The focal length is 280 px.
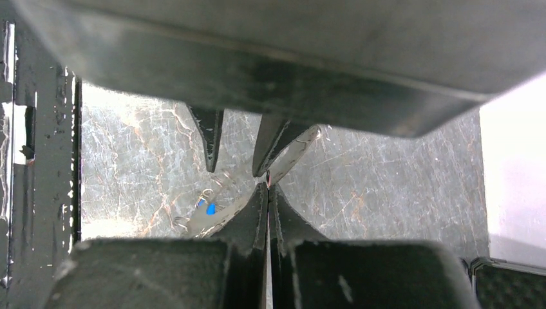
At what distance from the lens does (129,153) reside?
1.181 feet

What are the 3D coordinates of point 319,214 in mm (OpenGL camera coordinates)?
(76, -92, -439)

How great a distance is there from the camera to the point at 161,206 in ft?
1.21

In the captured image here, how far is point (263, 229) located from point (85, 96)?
36.4cm

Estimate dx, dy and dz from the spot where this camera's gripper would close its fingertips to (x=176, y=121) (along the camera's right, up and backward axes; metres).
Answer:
(-0.128, 0.063, -0.231)

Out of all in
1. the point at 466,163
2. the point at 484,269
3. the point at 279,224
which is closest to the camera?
the point at 279,224

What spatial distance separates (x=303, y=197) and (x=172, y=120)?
0.22 m

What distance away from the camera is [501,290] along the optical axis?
0.45m

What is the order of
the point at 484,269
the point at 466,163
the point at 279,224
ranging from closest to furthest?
the point at 279,224 < the point at 484,269 < the point at 466,163

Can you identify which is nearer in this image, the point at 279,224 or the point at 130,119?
the point at 279,224

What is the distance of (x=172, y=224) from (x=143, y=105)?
0.536 ft

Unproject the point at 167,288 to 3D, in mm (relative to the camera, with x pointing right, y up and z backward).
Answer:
(-11, -15, -30)

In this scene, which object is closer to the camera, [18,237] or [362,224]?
[18,237]

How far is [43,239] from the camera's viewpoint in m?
0.33

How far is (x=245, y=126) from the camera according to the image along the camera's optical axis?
1.345 ft

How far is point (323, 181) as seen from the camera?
17.49 inches

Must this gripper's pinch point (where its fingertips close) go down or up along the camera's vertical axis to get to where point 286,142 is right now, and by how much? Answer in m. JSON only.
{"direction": "up", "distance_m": 0.023}

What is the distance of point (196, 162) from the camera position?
1.266 ft

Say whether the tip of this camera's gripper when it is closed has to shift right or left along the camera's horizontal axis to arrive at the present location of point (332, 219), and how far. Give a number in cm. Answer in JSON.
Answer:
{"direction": "right", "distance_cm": 9.9}

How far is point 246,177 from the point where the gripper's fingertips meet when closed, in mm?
259

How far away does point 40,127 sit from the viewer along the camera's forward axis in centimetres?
33.2

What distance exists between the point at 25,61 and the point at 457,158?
0.70 metres

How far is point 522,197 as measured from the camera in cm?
52.0

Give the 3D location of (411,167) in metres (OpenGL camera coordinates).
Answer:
(0.252, -0.022, -0.501)

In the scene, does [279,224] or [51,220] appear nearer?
[279,224]

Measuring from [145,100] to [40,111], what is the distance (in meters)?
0.12
